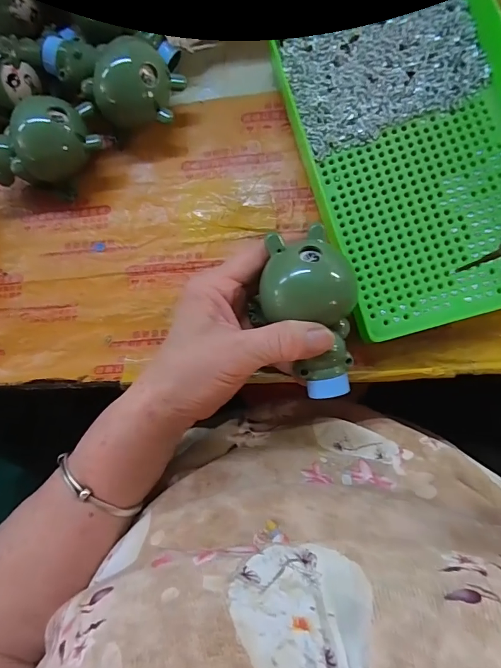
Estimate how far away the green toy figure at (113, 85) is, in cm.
31.4
